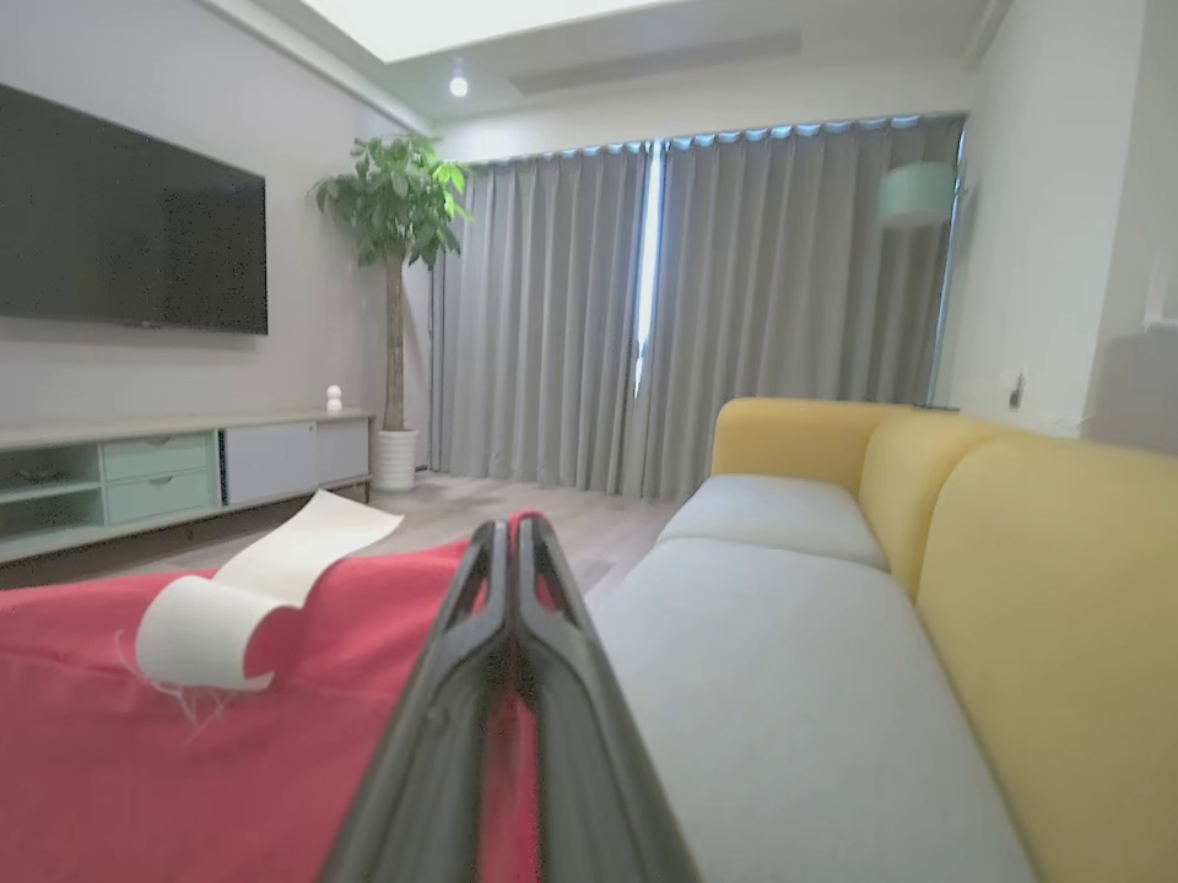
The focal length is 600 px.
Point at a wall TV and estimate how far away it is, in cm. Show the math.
Pixel: (102, 209)
Opposite edges: (95, 324), (112, 121)
Size in the image = √((112 - 95)² + (324 - 121)²) = 204 px
True size ≈ 71.4 cm
Depth = focal length · true size / size in the image = 600 · 71.4 / 204 = 210.0 cm
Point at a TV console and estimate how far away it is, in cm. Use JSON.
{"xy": [90, 483], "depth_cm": 195.3}
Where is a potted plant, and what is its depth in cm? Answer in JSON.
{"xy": [395, 209], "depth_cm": 315.2}
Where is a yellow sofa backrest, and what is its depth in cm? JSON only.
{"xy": [1108, 626], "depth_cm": 52.6}
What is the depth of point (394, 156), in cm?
307.2
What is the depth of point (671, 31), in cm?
279.3
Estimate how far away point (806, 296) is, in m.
3.146
